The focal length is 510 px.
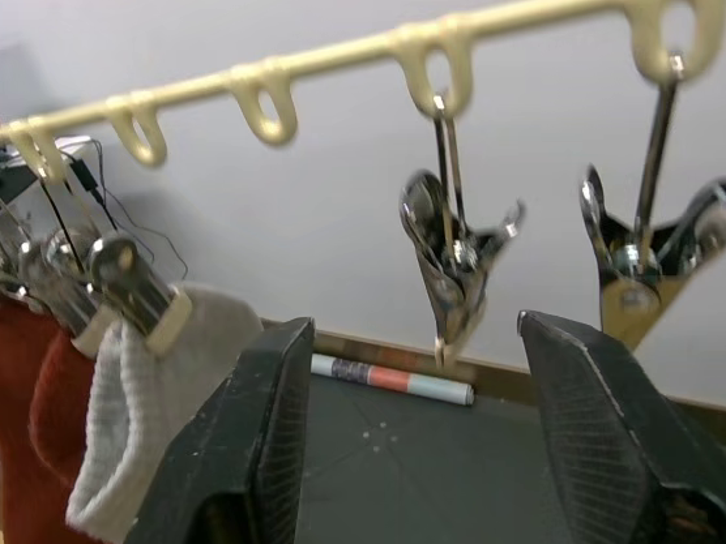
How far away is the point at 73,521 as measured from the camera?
0.155 meters

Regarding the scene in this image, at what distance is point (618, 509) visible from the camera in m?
0.064

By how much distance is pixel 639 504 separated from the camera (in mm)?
60

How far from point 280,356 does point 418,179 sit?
73 millimetres

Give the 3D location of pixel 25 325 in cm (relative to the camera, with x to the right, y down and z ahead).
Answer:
(-12.7, 2.0, 19.3)

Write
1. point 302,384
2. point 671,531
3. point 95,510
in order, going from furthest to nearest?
point 95,510 > point 302,384 > point 671,531

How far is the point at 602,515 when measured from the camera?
6.7 centimetres

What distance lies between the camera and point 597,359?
0.074 meters

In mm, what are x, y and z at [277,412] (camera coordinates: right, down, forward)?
(-12, 19, 70)

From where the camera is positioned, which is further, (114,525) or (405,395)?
(405,395)

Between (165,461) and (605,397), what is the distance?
5.9 centimetres

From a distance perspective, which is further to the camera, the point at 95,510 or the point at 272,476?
the point at 95,510

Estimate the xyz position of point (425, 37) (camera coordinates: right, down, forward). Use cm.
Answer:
(1.4, -5.4, 11.7)

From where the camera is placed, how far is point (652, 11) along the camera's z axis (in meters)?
0.106

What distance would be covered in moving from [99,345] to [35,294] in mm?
26

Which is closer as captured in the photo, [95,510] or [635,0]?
[635,0]

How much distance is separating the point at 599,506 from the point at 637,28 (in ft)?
0.329

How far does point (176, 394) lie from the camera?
18.1 centimetres

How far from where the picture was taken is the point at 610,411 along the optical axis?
67 mm

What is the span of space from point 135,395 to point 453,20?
0.147 metres

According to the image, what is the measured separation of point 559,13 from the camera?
0.112 m

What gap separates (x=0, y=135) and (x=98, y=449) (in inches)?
3.89

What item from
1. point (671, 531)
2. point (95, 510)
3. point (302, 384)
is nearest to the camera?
point (671, 531)
